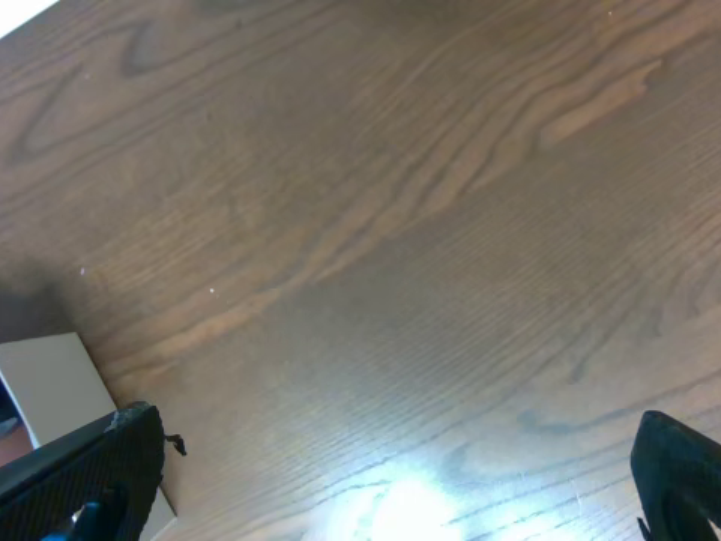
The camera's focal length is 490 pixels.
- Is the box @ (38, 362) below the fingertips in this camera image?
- no
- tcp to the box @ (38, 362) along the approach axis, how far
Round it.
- about 0.24 metres
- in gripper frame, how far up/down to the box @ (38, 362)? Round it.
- down 0.16 metres
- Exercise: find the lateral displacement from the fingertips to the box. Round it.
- left 0.28 metres
